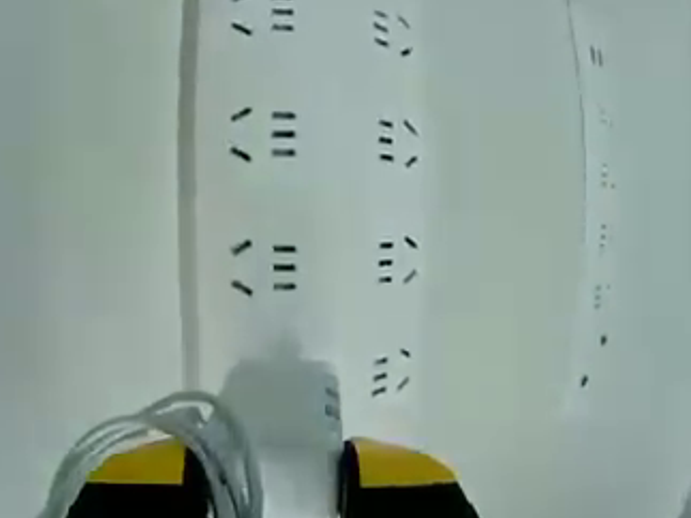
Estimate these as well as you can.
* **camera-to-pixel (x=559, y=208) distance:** 25.5 cm
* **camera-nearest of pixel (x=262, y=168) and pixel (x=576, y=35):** pixel (x=262, y=168)
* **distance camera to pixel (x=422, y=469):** 8.9 cm
